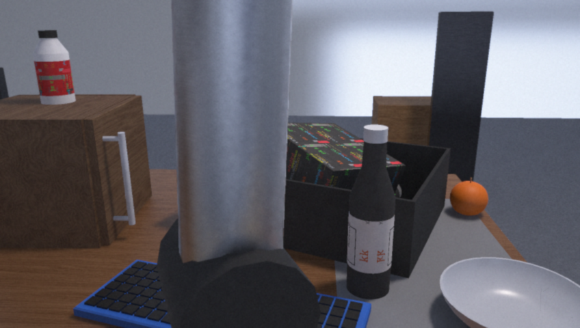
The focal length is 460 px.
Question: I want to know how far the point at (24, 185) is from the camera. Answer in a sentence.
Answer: From where the picture was taken, the point at (24, 185) is about 735 mm away.

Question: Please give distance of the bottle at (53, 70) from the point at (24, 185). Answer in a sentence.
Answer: The Euclidean distance from the bottle at (53, 70) to the point at (24, 185) measures 212 mm.

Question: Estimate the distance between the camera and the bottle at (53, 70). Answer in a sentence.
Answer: Looking through the camera, the bottle at (53, 70) is about 808 mm away.

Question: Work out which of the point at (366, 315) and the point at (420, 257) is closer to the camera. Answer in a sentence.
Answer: Of the point at (420, 257) and the point at (366, 315), the one nearer the lens is the point at (366, 315).

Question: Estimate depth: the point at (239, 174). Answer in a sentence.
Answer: From the lens, the point at (239, 174) is about 303 mm away.

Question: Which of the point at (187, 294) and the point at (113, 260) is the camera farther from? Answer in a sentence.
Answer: Seen from the camera, of the point at (187, 294) and the point at (113, 260) the further one is the point at (113, 260).

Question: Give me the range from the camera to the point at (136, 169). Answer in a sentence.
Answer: The point at (136, 169) sits 891 mm from the camera.

